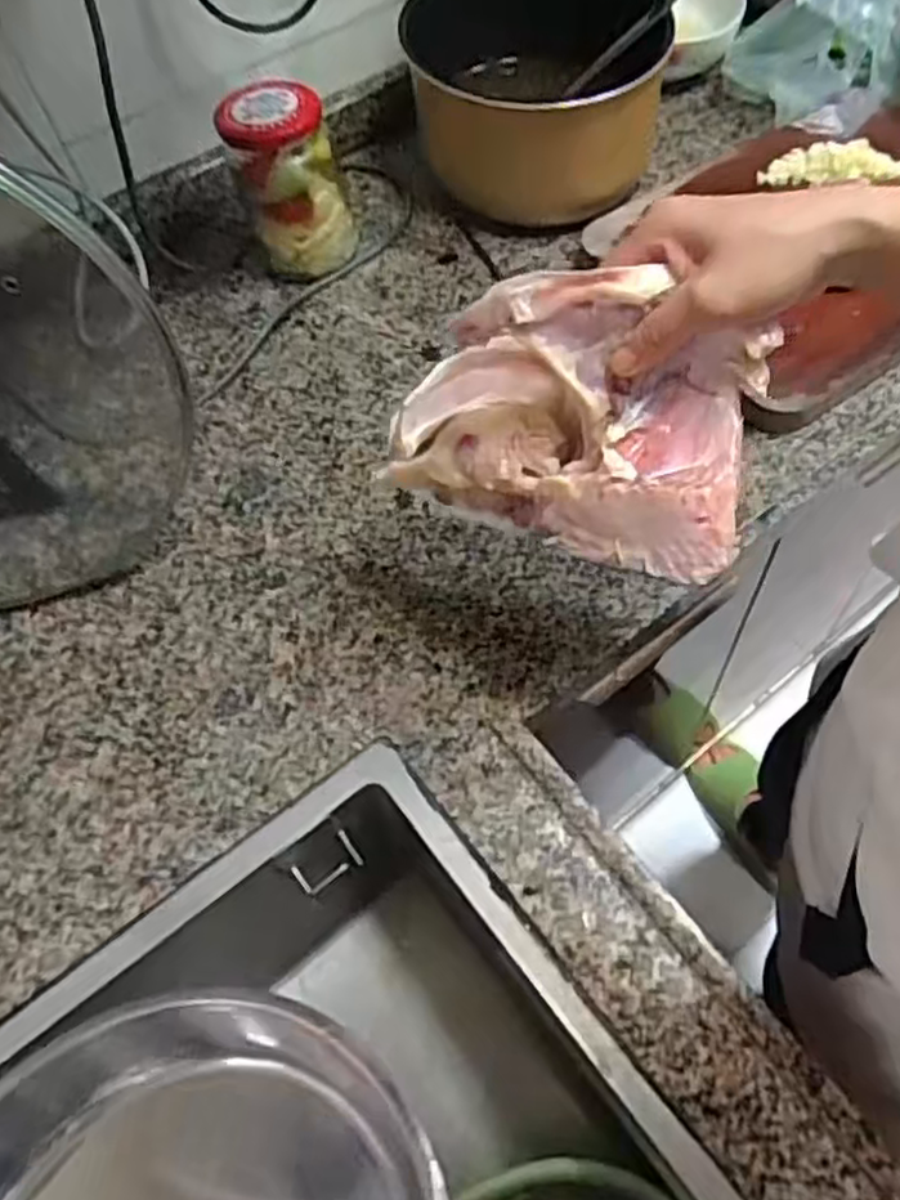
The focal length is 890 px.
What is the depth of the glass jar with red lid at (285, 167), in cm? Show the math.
Edge pixels: (255, 81), (328, 276)
Physical size ≈ 18.0 cm
Apparent size = √((328 − 255)² + (276 − 81)²) = 208 px
Depth = focal length × physical size ÷ apparent size = 890 × 18.0 ÷ 208 = 77.0 cm
